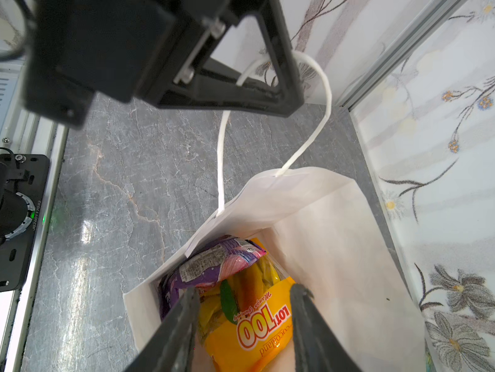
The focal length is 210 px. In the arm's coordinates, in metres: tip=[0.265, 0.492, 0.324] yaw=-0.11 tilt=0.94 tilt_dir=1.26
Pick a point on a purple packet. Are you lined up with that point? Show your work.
Purple packet: pixel (215, 261)
Spot straight below the gripper: (192, 289)
Gap right in the picture ≈ 0.015 m
Gap up in the picture ≈ 0.030 m
Picture right, in the arm's axes = (cos(yaw), sin(yaw)) = (cos(-0.11), sin(-0.11)) = (0.994, -0.110)
Picture up, in the arm's axes = (-sin(yaw), cos(yaw)) = (0.110, 0.994)
Move = gap right * picture right + gap up * picture up = 0.015 * (0.994, -0.110) + 0.030 * (0.110, 0.994) = (0.018, 0.028) m
Goal = tip + move = (0.265, 0.492) + (0.018, 0.028) = (0.283, 0.520) m
Length of the move = sqrt(0.018^2 + 0.028^2) = 0.033 m
Lined up (within 0.02 m)? 0.033 >= 0.02, so no
